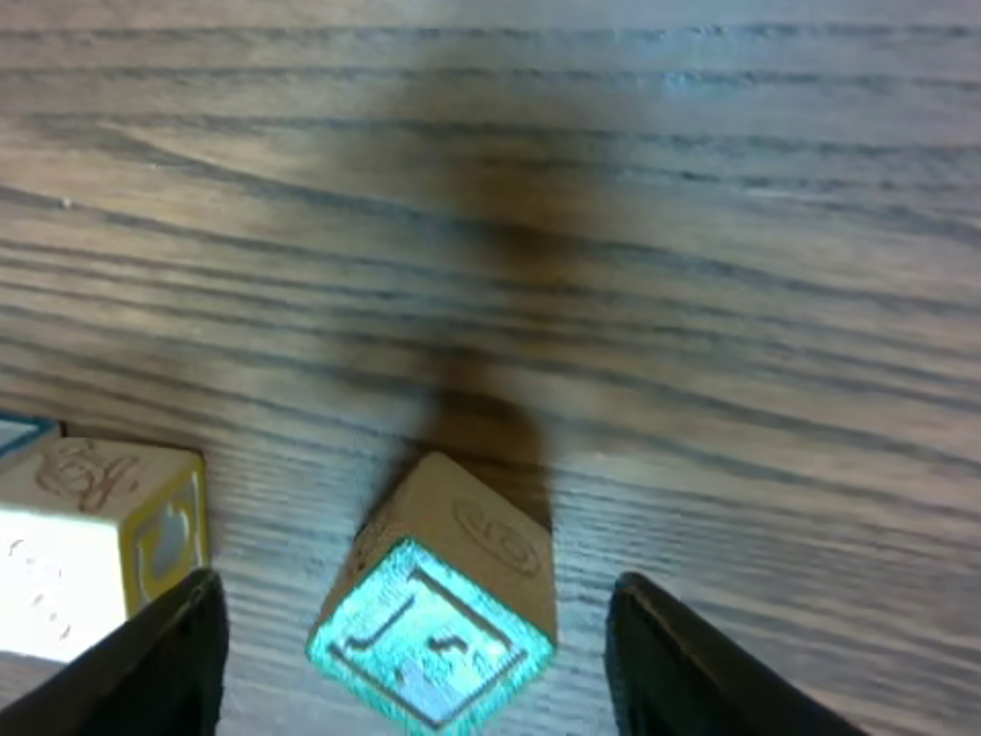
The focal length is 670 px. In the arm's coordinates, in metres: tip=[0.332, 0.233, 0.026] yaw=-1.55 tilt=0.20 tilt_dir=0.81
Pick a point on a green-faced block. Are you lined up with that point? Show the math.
Green-faced block: at (434, 632)
Going straight down, the gripper lands at: (415, 592)
Offset right in the picture ≈ 0.003 m
Offset up in the picture ≈ -0.006 m
Picture right, in the arm's axes = (cos(yaw), sin(yaw)) = (cos(-1.55), sin(-1.55)) = (0.021, -1.000)
Picture up, in the arm's axes = (-sin(yaw), cos(yaw)) = (1.000, 0.021)
Move = offset right × picture right + offset up × picture up = 0.003 × (0.021, -1.000) + (-0.006) × (1.000, 0.021) = (-0.006, -0.003) m
Goal = tip + move = (0.332, 0.233) + (-0.006, -0.003) = (0.326, 0.230) m
Length of the move = √((-0.006)² + (-0.003)²) = 0.007 m
Lined up (within 0.02 m)? 0.007 < 0.02, so yes
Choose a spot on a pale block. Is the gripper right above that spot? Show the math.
Pale block: at (80, 528)
Going straight down, the gripper lands at: (415, 592)
Offset right in the picture ≈ -0.055 m
Offset up in the picture ≈ 0.005 m
Picture right, in the arm's axes = (cos(yaw), sin(yaw)) = (cos(-1.55), sin(-1.55)) = (0.021, -1.000)
Picture up, in the arm's axes = (-sin(yaw), cos(yaw)) = (1.000, 0.021)
Move = offset right × picture right + offset up × picture up = -0.055 × (0.021, -1.000) + 0.005 × (1.000, 0.021) = (0.004, 0.055) m
Goal = tip + move = (0.332, 0.233) + (0.004, 0.055) = (0.336, 0.288) m
Length of the move = √(0.004² + 0.055²) = 0.055 m
Lined up (within 0.02 m)? 0.055 ≥ 0.02, so no
